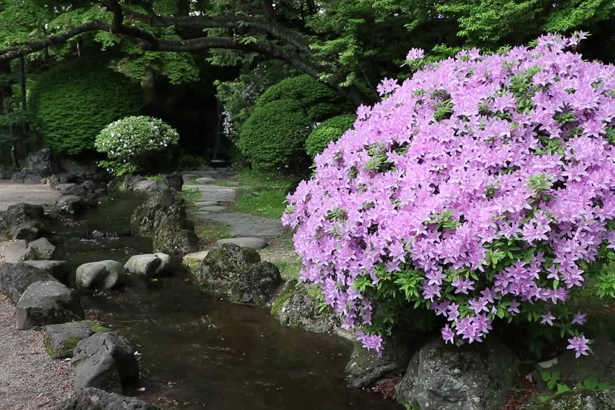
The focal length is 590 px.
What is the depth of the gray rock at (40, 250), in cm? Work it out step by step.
Endpoints: (27, 248), (56, 248)
Real span ≈ 36.8 cm
Span in pixels = 56 − 27 = 29 px
Distance = focal length × real span / span in pixels = 590 × 36.8 / 29 = 748.7 cm
